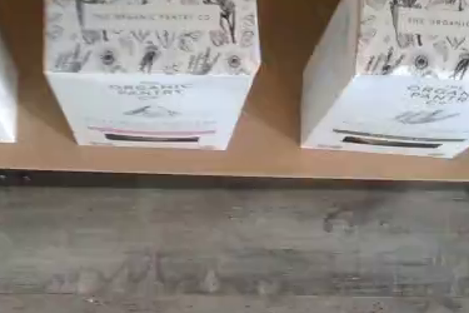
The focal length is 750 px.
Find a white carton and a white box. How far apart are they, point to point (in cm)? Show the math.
White carton: at (429, 61), depth ≈ 42.3 cm
White box: at (154, 55), depth ≈ 42.6 cm
Difference across the image ≈ 15.3 cm
Depth difference = 42.6 − 42.3 = 0.3 cm
Total distance = √(difference across the image² + depth difference²) = √(15.3² + 0.3²) = 15.3 cm
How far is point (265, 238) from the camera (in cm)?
66.8
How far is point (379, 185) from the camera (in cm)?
66.9
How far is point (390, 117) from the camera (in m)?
0.497
